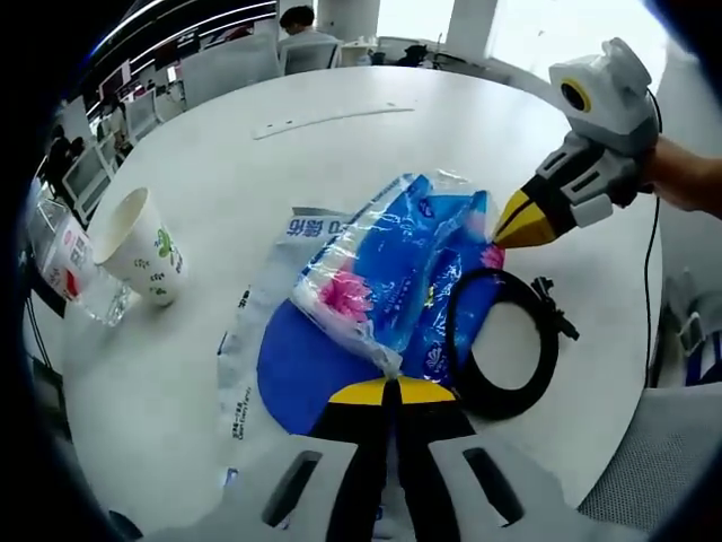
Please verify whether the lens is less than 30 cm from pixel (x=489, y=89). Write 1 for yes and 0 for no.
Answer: 0
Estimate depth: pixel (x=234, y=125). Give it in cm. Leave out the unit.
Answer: 31
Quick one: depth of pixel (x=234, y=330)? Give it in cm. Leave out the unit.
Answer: 13
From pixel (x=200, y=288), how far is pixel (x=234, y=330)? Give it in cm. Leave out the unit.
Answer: 6
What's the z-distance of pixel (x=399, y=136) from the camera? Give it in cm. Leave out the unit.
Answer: 29
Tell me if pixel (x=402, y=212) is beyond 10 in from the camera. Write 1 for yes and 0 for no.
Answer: 0
